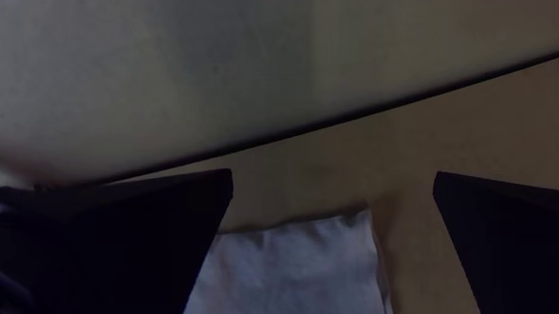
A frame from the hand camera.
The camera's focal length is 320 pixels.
Of the two, point (308, 29) and the corner cloth at pixel (290, 296), the farther is the corner cloth at pixel (290, 296).
Point (222, 94) and the corner cloth at pixel (290, 296) are 6.6 inches apart.
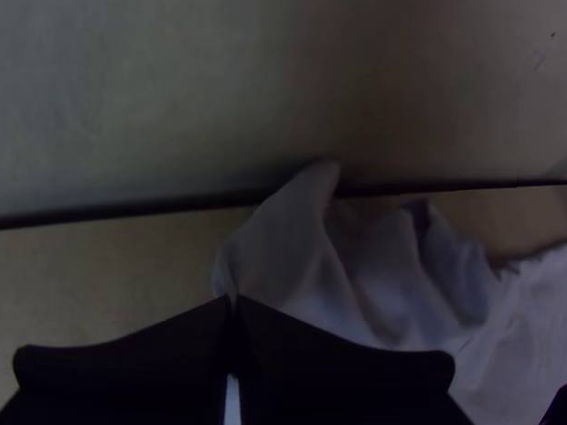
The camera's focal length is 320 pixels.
Of the two, point (212, 200) and point (19, 287), the farther is point (212, 200).
Point (85, 115) and point (177, 124) are 1.8 inches apart.
